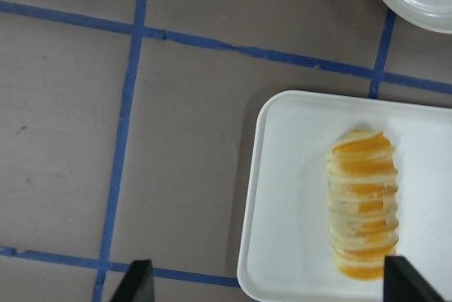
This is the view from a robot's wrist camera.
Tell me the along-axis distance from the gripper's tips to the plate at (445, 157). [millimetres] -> 232 mm
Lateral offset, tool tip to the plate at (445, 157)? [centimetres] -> Right: 19.9 cm
